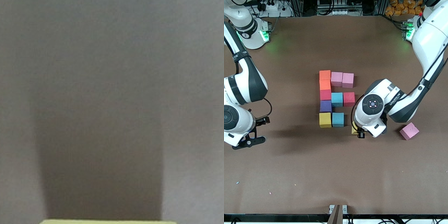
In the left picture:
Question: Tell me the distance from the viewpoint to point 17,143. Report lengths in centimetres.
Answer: 23.2 cm

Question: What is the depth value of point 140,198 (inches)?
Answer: 8.9 in

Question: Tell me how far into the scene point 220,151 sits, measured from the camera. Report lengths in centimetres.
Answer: 22.0 cm

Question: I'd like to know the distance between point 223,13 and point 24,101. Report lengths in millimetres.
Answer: 112 mm

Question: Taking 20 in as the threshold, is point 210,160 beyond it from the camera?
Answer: Nope

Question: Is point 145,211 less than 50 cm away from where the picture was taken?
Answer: Yep

